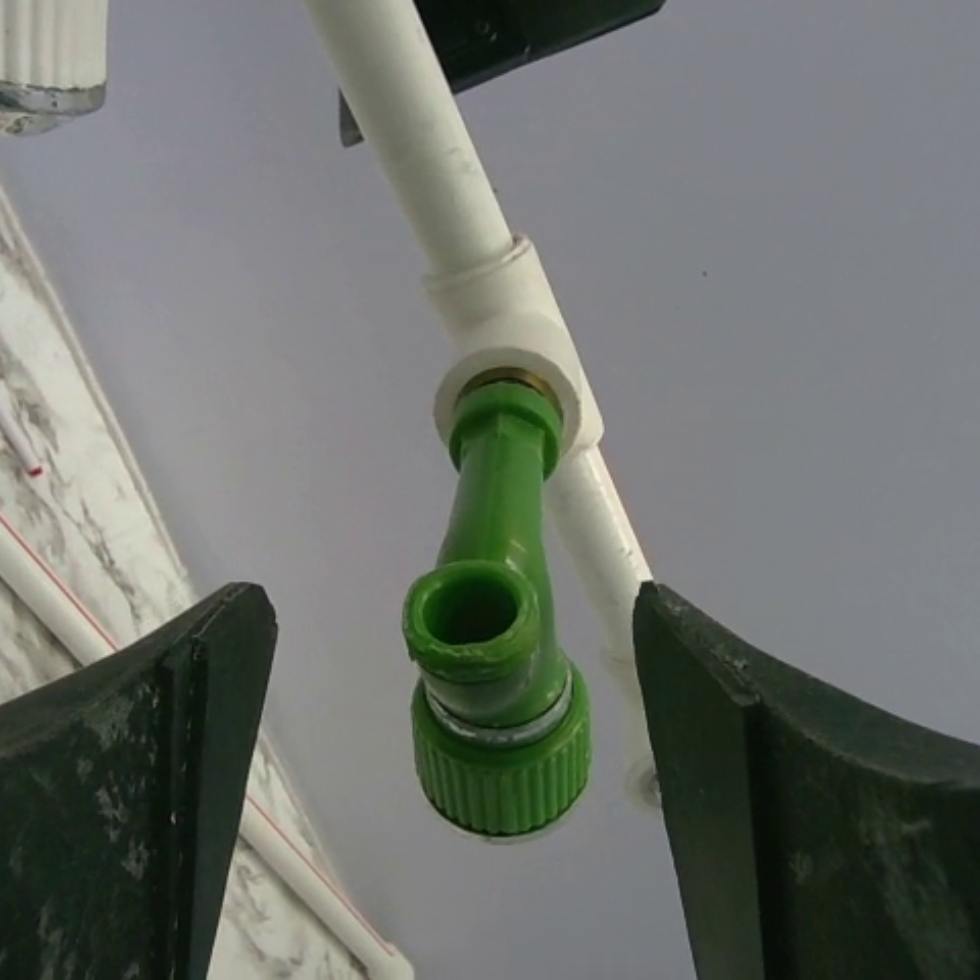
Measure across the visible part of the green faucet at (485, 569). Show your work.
Real span: about 10.0 cm
Edge pixels: (468, 393), (512, 836)
Span in the image = sqrt((512 - 468)^2 + (836 - 393)^2) = 445 px
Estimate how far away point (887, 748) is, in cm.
7.1
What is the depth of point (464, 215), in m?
0.209
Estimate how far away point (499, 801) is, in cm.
15.4
